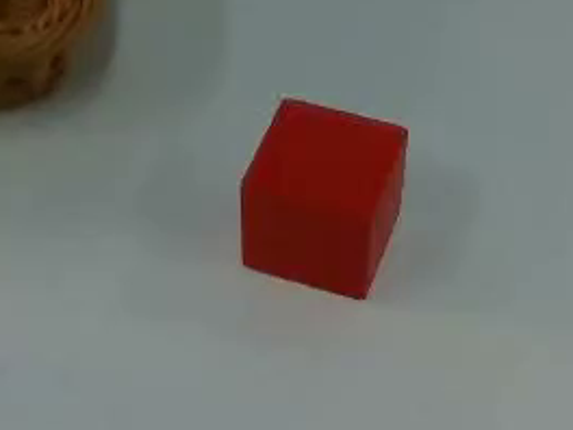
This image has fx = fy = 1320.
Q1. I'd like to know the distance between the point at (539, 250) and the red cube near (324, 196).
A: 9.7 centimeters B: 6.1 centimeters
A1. A

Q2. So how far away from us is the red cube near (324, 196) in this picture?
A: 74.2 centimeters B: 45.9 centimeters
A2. B

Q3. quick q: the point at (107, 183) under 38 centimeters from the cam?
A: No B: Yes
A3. A

